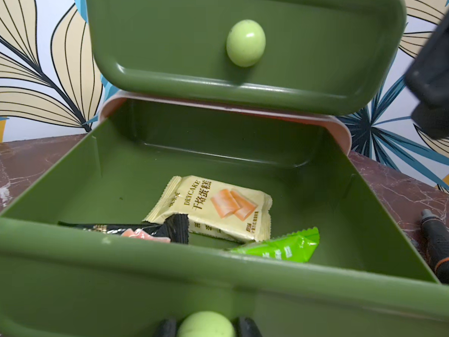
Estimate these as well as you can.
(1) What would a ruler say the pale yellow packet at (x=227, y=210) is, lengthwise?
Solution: ~3 inches
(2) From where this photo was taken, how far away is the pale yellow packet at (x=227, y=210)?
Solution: ~7 inches
